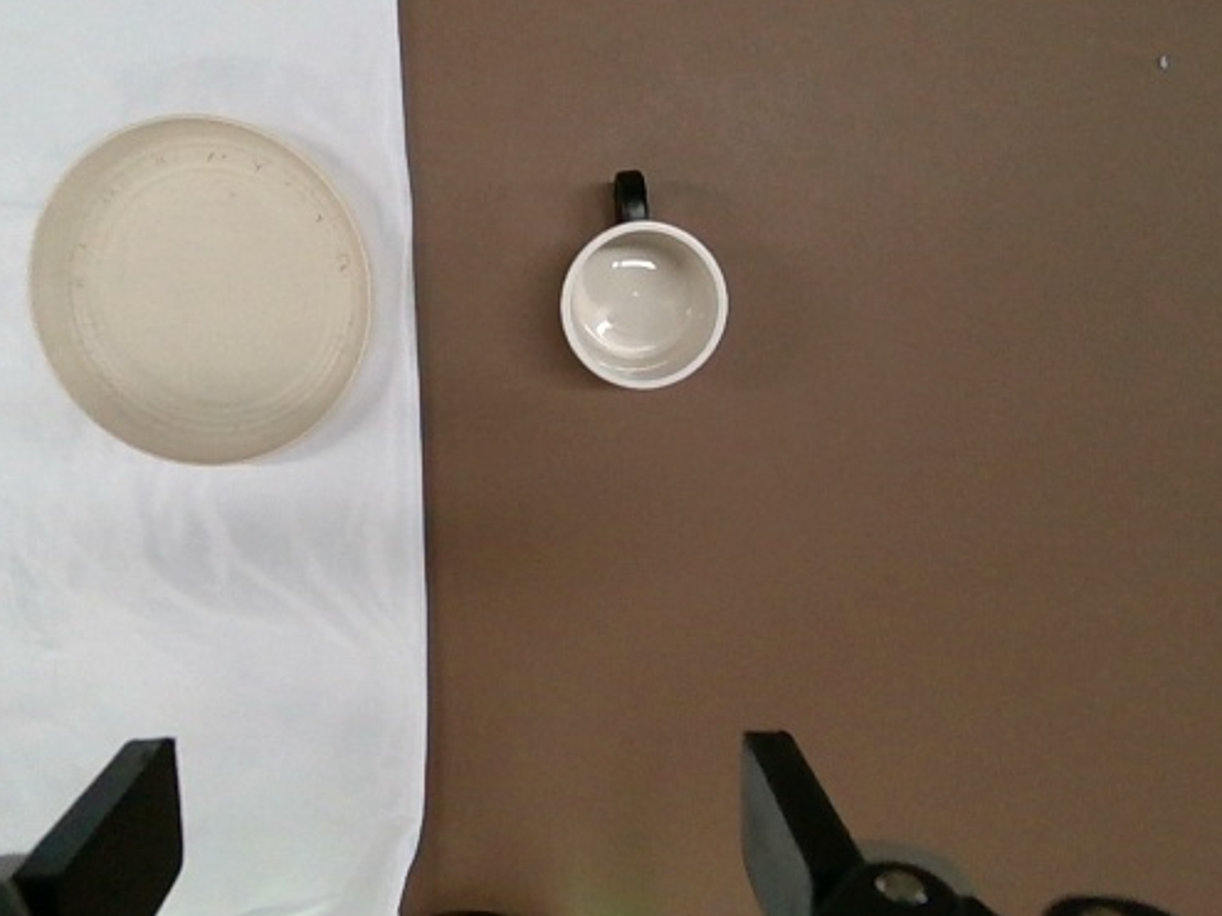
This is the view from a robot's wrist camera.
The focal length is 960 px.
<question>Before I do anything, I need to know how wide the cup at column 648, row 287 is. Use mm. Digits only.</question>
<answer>102</answer>
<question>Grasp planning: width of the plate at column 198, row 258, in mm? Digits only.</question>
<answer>220</answer>
